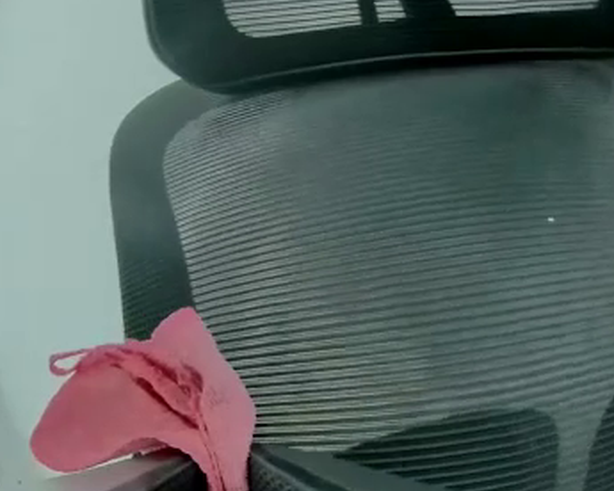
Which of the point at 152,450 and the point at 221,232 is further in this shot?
the point at 221,232

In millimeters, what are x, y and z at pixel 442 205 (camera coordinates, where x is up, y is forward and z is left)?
(22, 139, -68)

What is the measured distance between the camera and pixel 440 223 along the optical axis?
0.137 metres

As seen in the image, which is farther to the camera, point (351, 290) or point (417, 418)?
point (351, 290)

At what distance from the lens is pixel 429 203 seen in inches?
5.55

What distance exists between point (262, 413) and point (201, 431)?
51 millimetres

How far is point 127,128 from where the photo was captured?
0.659ft

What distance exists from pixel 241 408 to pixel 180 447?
0.087 feet

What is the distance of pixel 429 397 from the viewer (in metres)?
0.107

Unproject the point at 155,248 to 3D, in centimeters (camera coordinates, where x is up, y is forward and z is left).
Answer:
(0.2, 16.5, 10.1)

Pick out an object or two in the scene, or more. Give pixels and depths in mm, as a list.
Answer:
- cloth [164,417]: 76 mm

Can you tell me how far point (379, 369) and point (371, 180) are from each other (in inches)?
3.78

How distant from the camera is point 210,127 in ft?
0.640

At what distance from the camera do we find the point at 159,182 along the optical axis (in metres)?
0.187

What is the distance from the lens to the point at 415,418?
10.4cm

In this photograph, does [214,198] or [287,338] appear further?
[214,198]

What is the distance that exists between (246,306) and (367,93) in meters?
0.147

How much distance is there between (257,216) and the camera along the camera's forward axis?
6.31 inches
